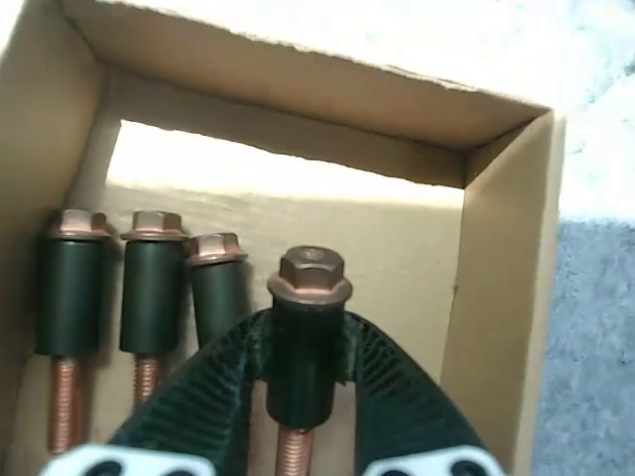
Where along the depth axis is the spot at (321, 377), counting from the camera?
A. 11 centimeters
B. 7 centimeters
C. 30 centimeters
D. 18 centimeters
A

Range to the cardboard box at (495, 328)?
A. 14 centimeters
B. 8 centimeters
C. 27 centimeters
A

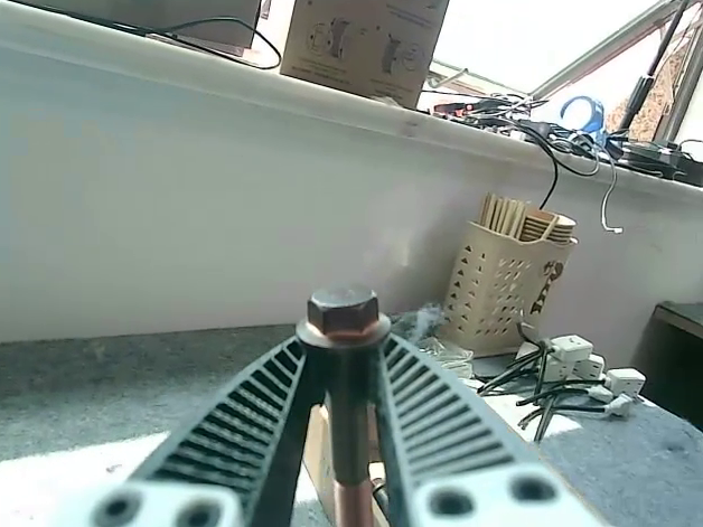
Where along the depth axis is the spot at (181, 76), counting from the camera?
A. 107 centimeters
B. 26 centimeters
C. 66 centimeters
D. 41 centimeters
D

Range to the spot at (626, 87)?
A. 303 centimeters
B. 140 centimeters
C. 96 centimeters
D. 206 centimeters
B

